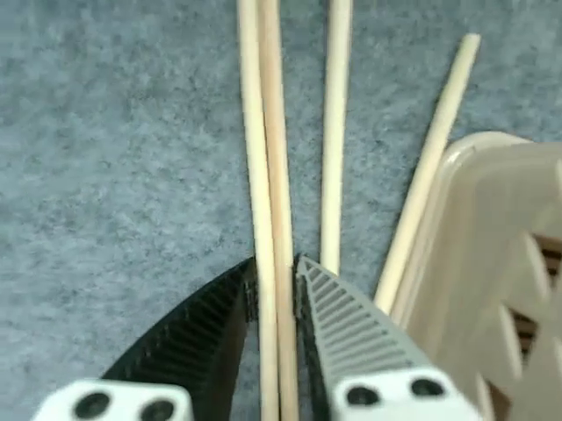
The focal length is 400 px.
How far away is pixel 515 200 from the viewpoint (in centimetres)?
8.9

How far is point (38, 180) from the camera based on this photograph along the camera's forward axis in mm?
105

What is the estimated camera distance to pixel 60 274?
0.358 feet

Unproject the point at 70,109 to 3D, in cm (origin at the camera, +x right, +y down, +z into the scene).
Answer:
(-5.4, -2.6, 10.3)

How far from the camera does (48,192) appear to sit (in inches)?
4.14

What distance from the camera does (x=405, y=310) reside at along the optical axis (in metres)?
0.12

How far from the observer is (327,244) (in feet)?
0.38

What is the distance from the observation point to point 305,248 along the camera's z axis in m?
0.12

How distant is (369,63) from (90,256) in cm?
9.3

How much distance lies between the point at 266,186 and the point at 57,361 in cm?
7.8

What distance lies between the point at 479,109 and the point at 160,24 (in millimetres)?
91

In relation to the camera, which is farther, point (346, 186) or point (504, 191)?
point (346, 186)

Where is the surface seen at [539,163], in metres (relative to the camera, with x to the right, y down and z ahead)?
(0.056, -0.010, 0.086)

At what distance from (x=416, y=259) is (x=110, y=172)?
0.09 m

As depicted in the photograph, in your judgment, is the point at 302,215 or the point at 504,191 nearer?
the point at 504,191

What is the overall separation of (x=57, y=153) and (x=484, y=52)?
0.12 metres

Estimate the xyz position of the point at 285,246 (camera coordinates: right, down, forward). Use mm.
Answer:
(2, 10, 114)

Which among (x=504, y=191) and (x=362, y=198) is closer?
(x=504, y=191)

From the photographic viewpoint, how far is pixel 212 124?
0.11 meters

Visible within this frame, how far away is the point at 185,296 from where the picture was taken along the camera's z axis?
0.11 m

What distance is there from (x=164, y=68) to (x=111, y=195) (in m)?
0.04
